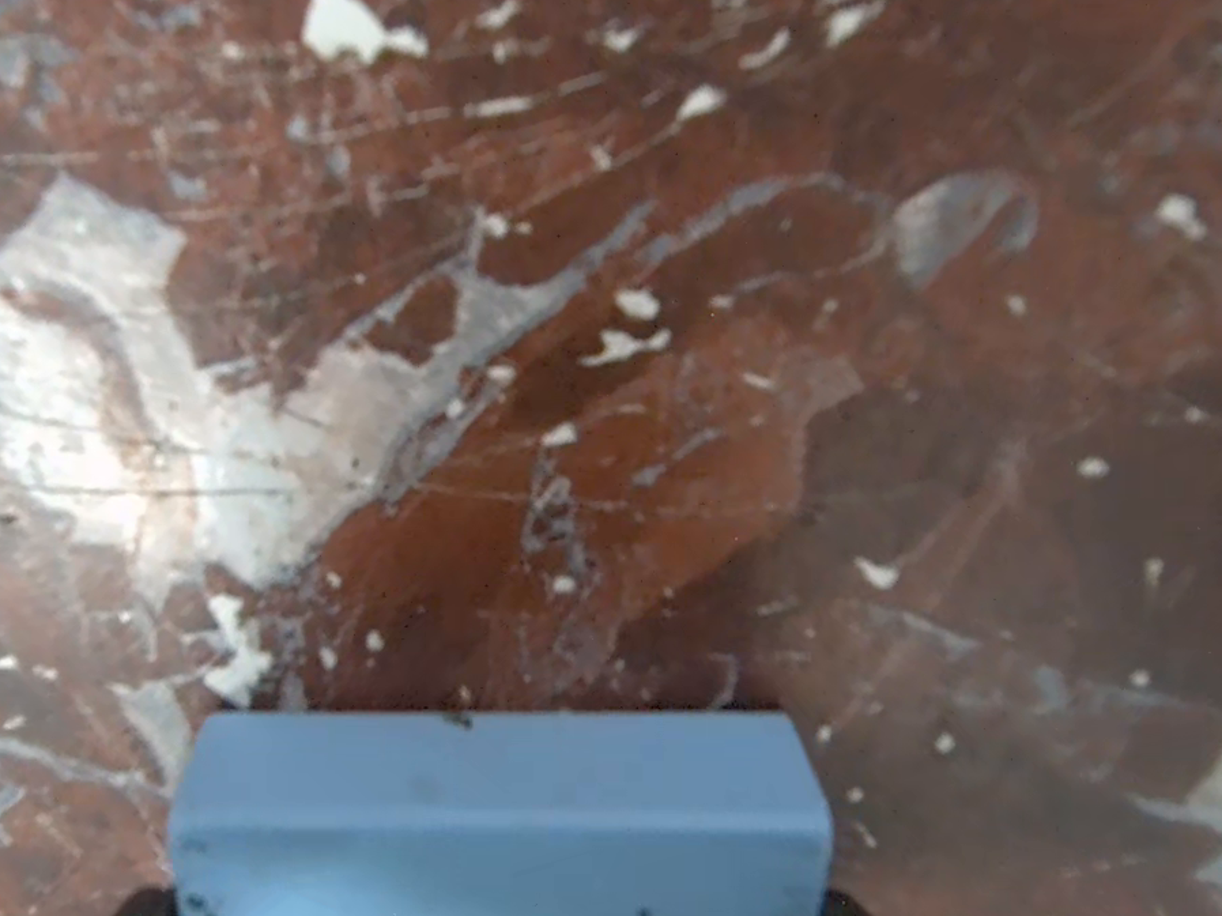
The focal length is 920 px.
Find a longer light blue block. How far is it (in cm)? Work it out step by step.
Pixel: (497, 881)
Edges: (176, 881), (826, 881)
Size in the image = 826 - 176 = 650 px
True size ≈ 5.9 cm
Distance = focal length × true size / size in the image = 920 × 5.9 / 650 = 8.4 cm
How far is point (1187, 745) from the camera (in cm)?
9.7
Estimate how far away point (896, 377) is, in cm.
8.2
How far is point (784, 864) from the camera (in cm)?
8.3
